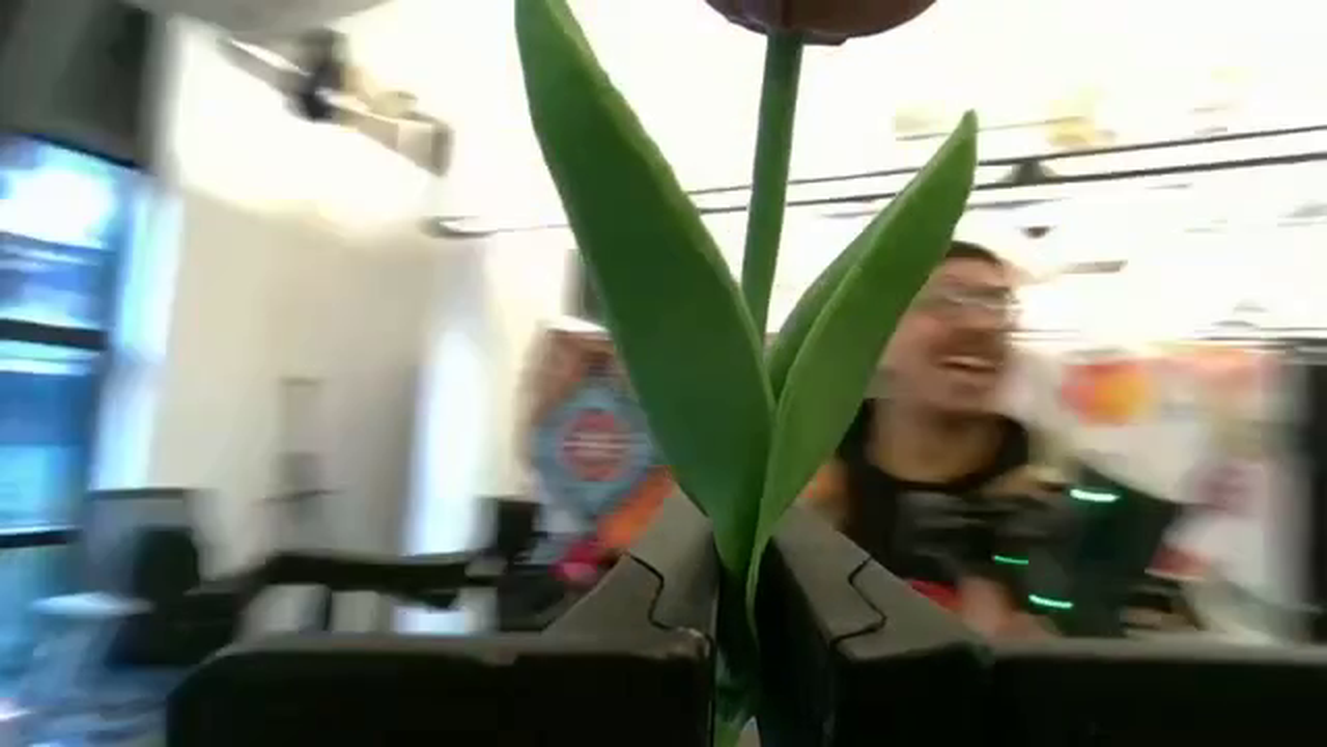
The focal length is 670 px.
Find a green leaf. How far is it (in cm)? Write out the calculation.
Location: (674, 310)
Endpoints: (603, 298), (716, 251)
Apparent size = sqrt((716 - 603)^2 + (298 - 251)^2) = 122 px
Physical size: about 1.5 cm
Distance from the camera = focal length * physical size / apparent size = 670 * 1.5 / 122 = 8.2 cm
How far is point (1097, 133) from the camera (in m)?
2.173
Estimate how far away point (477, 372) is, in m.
3.584
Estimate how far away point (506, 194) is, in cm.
333.9
